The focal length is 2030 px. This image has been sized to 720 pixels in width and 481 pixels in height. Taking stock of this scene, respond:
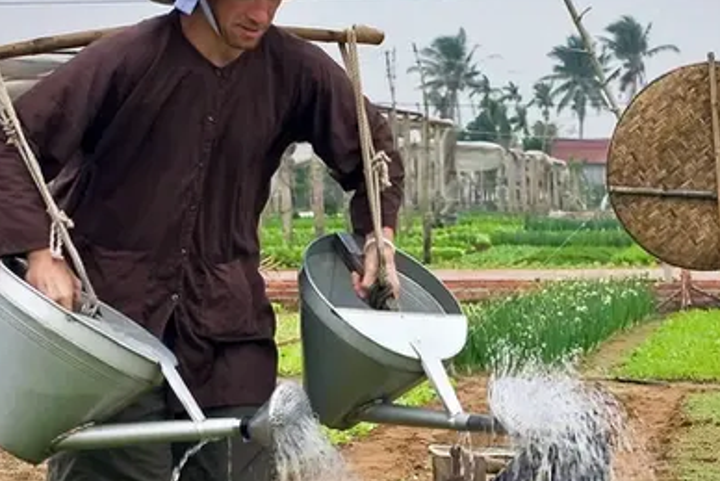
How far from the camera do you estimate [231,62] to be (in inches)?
169

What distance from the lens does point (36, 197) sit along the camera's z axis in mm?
4002

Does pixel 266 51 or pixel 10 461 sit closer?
pixel 266 51

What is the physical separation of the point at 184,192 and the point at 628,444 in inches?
210

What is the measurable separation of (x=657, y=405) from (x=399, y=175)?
6.89 m

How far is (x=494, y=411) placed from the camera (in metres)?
4.31

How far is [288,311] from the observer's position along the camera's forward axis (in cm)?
1804

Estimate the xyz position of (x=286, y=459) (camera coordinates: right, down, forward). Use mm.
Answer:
(-176, 527, 4871)

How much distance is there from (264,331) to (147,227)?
357 millimetres

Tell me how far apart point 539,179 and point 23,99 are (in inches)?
1637

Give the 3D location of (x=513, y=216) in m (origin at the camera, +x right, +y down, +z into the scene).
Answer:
(3.51, -0.55, 46.46)

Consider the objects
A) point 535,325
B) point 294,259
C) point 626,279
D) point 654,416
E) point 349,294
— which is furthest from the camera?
point 294,259

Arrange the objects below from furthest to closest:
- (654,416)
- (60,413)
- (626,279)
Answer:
(626,279) > (654,416) > (60,413)

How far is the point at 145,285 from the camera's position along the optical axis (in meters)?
4.20

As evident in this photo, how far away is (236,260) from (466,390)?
7.29 m

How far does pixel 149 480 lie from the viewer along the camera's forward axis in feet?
13.3

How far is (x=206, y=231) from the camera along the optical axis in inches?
168

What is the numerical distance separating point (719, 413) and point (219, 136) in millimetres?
7059

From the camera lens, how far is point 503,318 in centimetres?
1308

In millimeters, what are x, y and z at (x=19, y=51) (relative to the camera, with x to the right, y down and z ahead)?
(-719, -399, 4319)

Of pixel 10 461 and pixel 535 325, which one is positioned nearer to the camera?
pixel 10 461

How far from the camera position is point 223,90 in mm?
4248

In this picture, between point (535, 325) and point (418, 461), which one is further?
point (535, 325)
